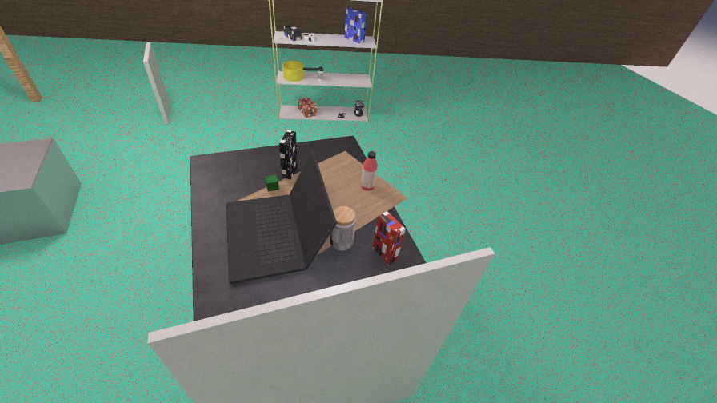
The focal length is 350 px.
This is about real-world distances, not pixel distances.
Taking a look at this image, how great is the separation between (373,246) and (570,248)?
1643 mm

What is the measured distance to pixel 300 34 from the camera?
2592 mm

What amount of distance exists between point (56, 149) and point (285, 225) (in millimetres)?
1731

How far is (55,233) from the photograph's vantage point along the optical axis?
76.65 inches

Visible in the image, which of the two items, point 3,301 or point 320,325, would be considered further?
point 3,301

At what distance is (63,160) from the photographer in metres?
2.084

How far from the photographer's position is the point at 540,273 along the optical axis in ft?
6.716

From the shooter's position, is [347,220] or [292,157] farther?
[292,157]

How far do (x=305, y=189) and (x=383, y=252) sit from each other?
33.7 centimetres

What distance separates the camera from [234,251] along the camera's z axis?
1.118 m

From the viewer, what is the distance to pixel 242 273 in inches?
41.81

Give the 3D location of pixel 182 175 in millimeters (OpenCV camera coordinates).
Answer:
(-1188, -176, 2392)

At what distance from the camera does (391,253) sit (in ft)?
3.605

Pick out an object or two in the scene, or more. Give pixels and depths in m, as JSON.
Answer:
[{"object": "laptop", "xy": [279, 229], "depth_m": 1.198}, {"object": "cube", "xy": [272, 182], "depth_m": 1.317}, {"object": "box", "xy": [288, 154], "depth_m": 1.314}]

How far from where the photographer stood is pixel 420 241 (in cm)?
215.0

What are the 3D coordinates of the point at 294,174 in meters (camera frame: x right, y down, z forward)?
(-0.256, -0.108, 1.423)

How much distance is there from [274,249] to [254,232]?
103 mm

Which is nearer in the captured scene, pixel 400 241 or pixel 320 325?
pixel 320 325
